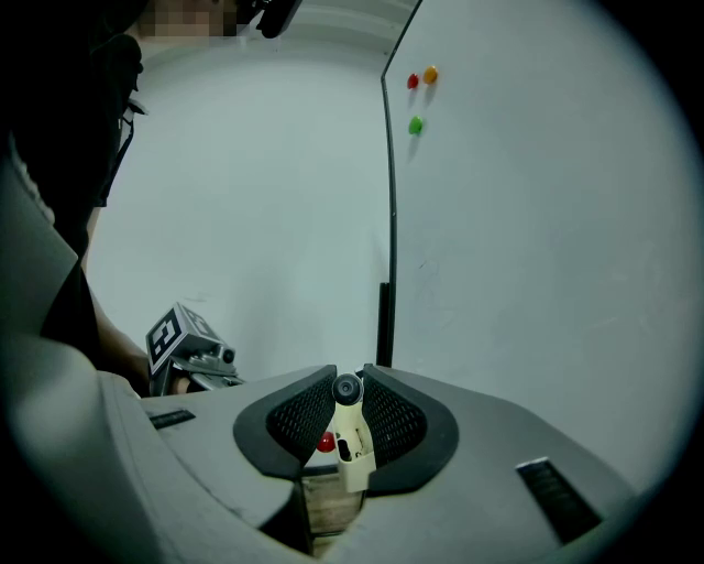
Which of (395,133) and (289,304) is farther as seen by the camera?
(289,304)

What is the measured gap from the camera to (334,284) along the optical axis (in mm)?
689

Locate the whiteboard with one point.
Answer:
(527, 220)

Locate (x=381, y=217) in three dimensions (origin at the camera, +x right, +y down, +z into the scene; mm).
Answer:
(134, -288, 749)

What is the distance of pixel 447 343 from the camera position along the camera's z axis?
0.141 metres

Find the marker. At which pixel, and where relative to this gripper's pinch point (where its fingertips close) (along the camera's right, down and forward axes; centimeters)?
(347, 387), offset (0.3, 1.6, -1.1)

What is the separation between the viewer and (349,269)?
27.78 inches

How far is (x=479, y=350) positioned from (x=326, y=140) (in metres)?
0.990

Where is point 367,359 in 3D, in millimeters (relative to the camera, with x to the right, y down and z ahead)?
(70, 371, 717)

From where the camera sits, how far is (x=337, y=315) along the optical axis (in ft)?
2.257

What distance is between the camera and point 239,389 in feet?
0.182

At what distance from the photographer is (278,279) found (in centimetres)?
63.5

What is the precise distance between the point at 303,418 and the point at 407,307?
185 mm

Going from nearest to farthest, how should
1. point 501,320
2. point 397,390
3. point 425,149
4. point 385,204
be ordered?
point 397,390
point 501,320
point 425,149
point 385,204

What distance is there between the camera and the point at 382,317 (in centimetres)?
27.3

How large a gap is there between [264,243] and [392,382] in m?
0.694

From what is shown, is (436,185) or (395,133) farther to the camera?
(395,133)

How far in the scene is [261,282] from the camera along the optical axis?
61.7 centimetres

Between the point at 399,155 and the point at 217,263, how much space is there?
2.404 ft
